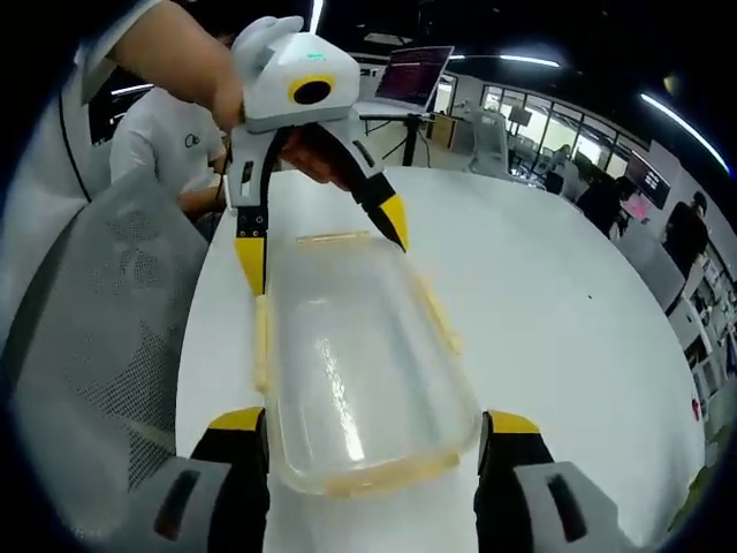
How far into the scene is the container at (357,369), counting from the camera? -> 163 mm.
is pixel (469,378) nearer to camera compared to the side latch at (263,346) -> No.
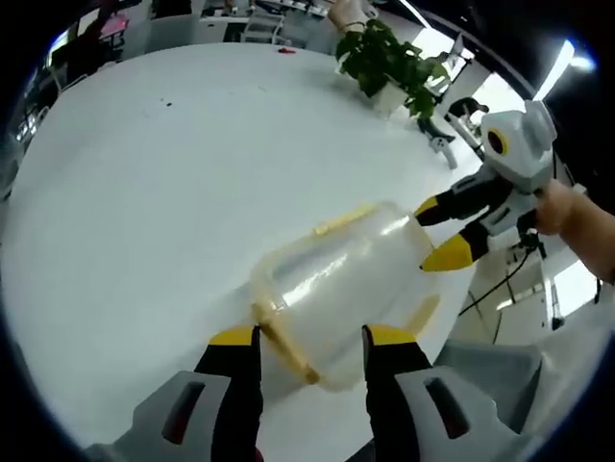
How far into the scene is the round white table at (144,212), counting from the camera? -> 167 mm.
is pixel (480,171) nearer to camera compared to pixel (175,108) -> Yes.
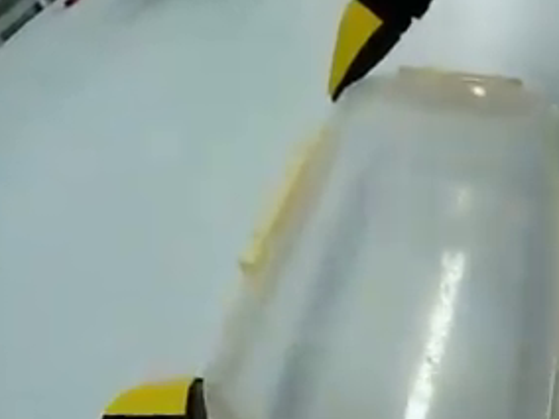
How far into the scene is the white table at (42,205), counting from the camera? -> 328 mm.
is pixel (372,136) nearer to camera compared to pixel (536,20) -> Yes.
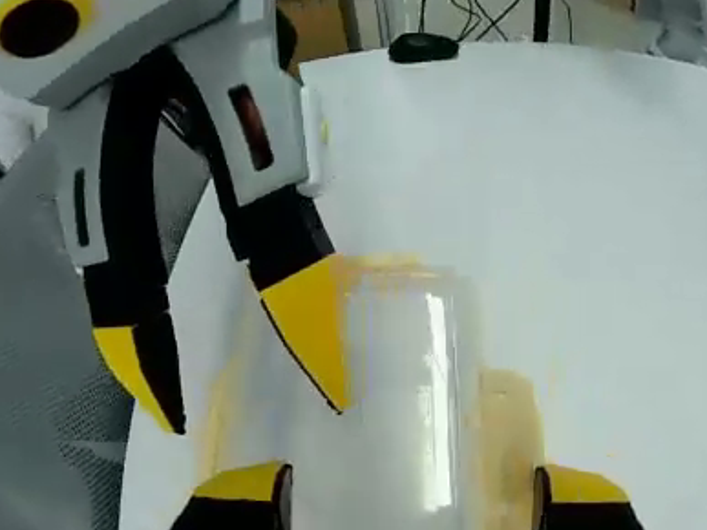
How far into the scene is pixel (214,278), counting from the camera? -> 298 mm.
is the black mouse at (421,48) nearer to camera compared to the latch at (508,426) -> No.
